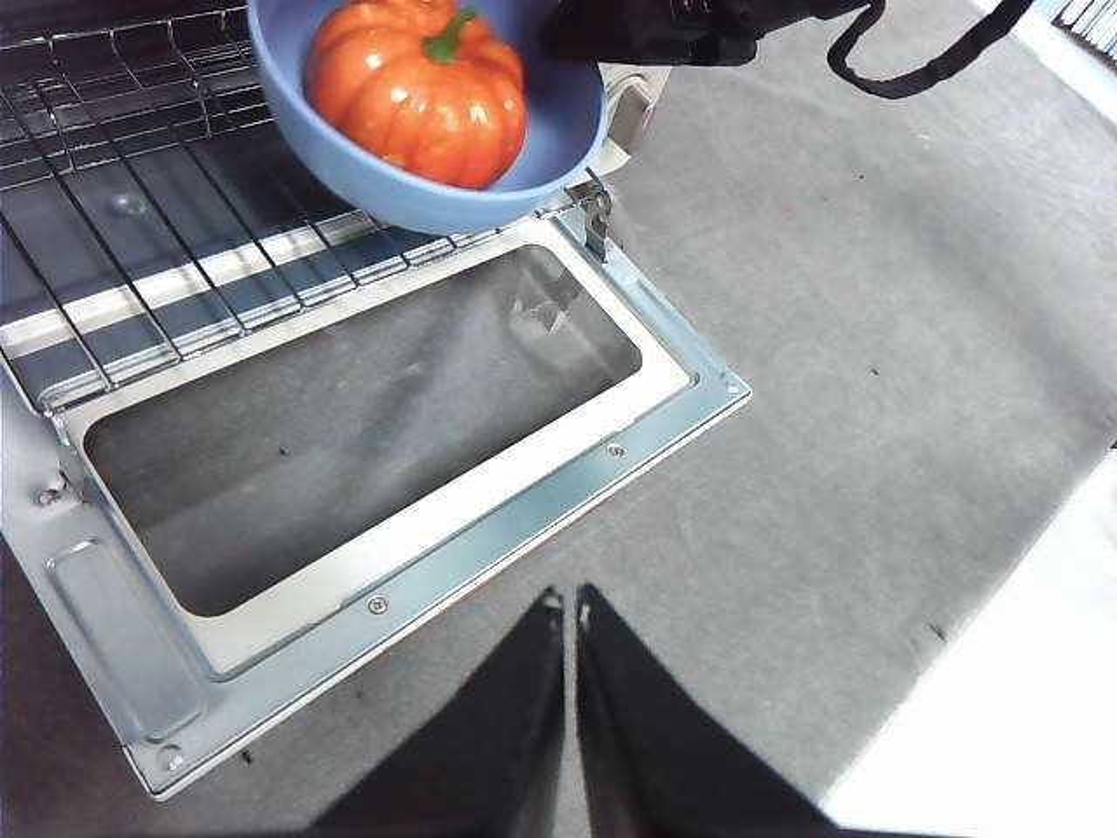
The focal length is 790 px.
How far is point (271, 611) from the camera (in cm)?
27.0
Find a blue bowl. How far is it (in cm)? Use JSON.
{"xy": [564, 91], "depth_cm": 34.0}
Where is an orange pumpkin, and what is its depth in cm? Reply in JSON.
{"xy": [412, 77], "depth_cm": 28.5}
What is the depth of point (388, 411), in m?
0.367
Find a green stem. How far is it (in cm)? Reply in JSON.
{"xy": [440, 44], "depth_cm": 29.1}
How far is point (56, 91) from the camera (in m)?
0.369
